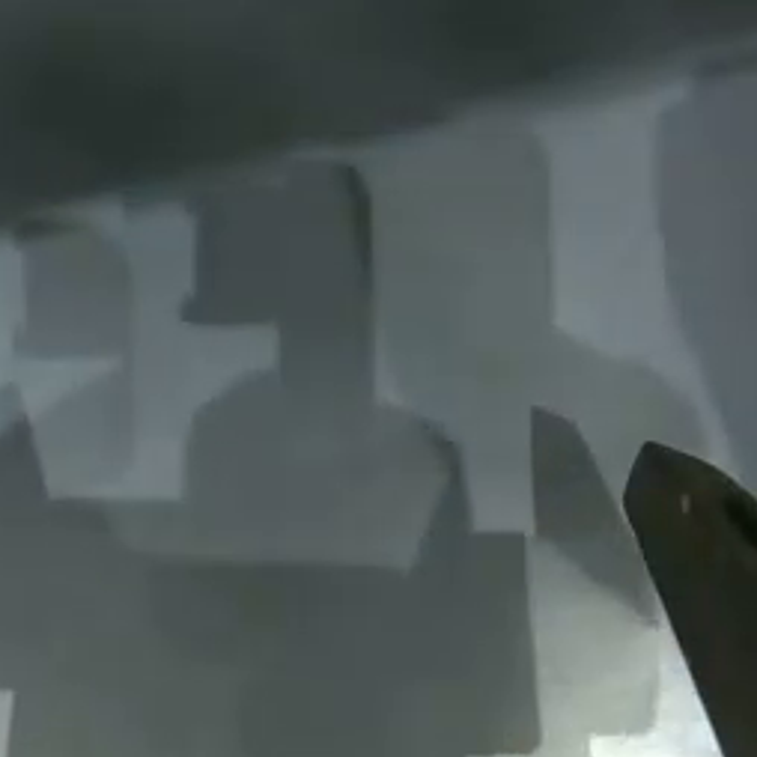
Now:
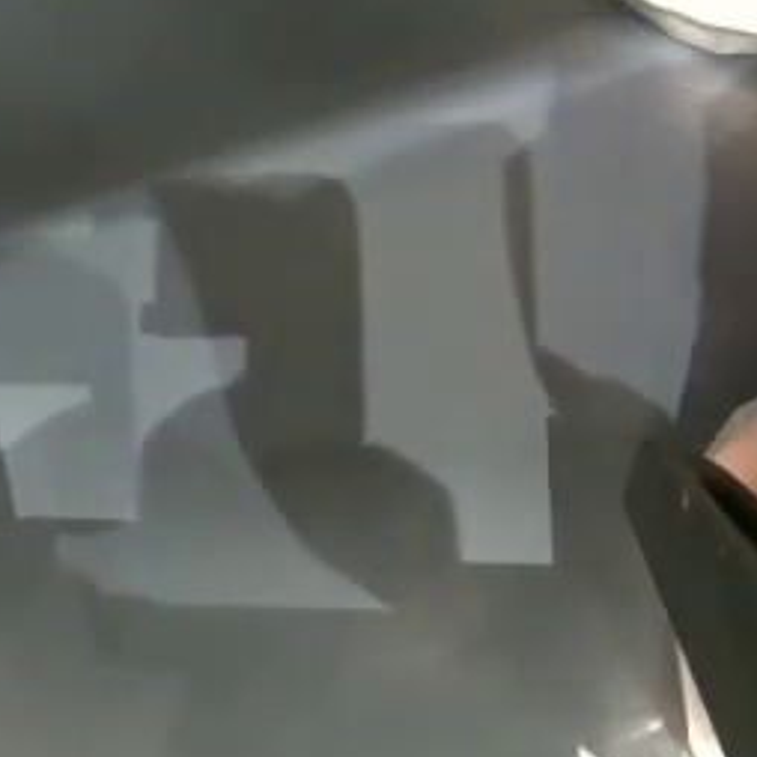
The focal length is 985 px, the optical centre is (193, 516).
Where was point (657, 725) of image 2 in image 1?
out of view
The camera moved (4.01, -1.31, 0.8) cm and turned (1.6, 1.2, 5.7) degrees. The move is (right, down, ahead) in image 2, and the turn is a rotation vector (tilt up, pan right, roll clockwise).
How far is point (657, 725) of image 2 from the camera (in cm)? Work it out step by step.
Same point in image 1: out of view, so can't triangulate
Depth ≈ 14.7 cm
